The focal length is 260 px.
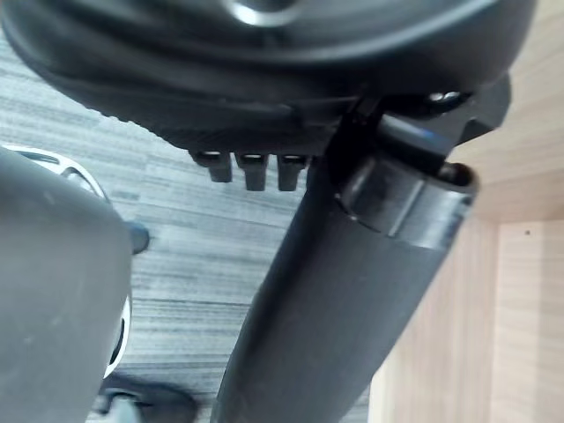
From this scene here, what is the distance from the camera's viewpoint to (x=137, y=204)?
53.1 centimetres

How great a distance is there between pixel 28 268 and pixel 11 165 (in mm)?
39

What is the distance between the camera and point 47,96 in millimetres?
493

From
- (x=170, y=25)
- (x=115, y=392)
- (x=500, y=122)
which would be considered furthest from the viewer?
(x=115, y=392)

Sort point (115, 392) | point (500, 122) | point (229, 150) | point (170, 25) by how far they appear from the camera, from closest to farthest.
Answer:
point (170, 25) < point (500, 122) < point (229, 150) < point (115, 392)

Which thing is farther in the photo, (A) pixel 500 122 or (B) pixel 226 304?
(B) pixel 226 304

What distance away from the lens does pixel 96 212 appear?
0.422 feet

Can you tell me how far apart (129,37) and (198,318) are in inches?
23.37

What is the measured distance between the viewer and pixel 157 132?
0.074m

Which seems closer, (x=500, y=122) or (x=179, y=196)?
(x=500, y=122)

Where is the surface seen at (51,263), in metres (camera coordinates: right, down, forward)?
(-0.093, 0.014, 0.101)

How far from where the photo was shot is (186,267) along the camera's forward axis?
1.817 feet

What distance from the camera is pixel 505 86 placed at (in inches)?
2.13

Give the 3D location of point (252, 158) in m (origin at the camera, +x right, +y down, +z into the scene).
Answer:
(-0.018, -0.029, 0.115)

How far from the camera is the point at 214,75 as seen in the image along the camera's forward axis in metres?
0.042

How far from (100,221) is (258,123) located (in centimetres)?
11.3

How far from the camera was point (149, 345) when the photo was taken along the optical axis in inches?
20.66

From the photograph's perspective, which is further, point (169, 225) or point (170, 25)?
point (169, 225)

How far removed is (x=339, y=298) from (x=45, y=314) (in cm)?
11.2

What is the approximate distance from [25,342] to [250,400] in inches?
3.33

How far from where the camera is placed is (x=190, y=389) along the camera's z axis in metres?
0.545

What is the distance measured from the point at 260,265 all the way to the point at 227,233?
10.4 centimetres

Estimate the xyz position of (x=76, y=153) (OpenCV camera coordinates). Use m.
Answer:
(-0.413, -0.137, 0.502)
